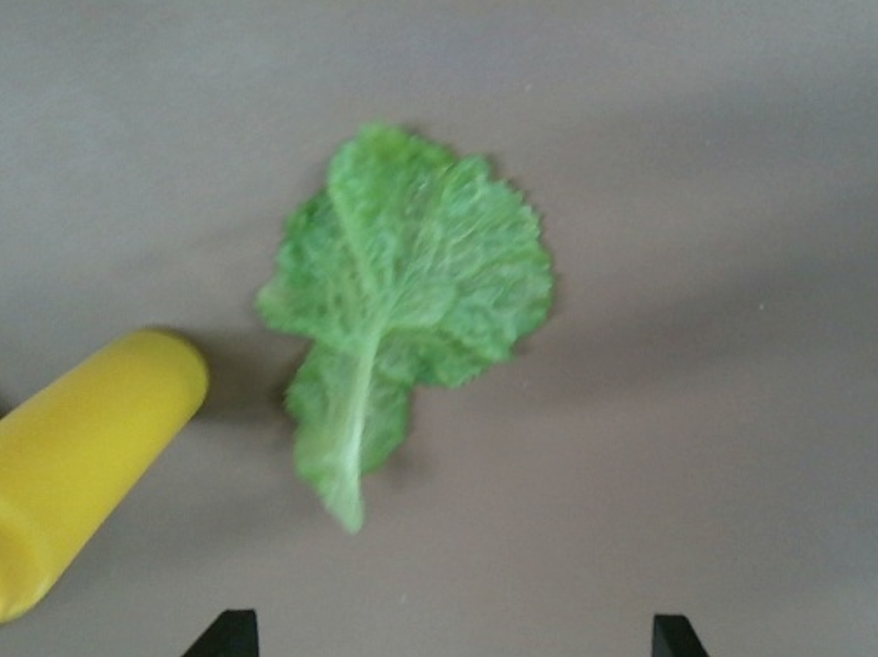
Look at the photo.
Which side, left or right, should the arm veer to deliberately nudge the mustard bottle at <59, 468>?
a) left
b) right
a
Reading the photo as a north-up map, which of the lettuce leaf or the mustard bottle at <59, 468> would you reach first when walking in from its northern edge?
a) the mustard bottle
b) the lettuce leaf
b
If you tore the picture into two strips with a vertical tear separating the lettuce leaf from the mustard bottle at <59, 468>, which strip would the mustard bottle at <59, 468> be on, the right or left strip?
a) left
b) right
a
